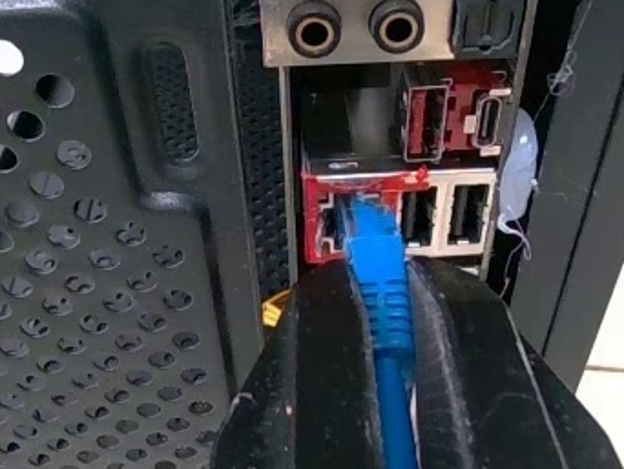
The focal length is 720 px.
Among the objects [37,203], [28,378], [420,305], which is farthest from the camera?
[28,378]

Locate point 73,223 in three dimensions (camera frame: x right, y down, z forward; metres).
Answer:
(-0.038, -0.002, 0.114)

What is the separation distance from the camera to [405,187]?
11.7 cm

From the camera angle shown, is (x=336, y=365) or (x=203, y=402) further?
(x=203, y=402)

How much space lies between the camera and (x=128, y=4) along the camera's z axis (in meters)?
0.092

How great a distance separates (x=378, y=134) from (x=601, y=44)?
35 mm

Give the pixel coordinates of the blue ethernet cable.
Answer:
(391, 400)

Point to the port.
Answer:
(332, 219)

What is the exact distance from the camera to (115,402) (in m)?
0.144

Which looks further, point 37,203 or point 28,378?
point 28,378

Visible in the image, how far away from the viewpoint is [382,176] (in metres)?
0.115

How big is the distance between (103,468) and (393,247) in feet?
0.318

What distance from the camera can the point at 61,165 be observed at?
106mm

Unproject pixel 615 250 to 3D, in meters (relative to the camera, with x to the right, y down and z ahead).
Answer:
(0.054, 0.003, 0.129)

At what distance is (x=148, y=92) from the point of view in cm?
10.1

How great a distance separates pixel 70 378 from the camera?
0.454 feet

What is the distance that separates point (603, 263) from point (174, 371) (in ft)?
0.270

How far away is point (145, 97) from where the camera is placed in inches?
3.98

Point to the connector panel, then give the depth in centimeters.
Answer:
(395, 52), 10.1 centimeters
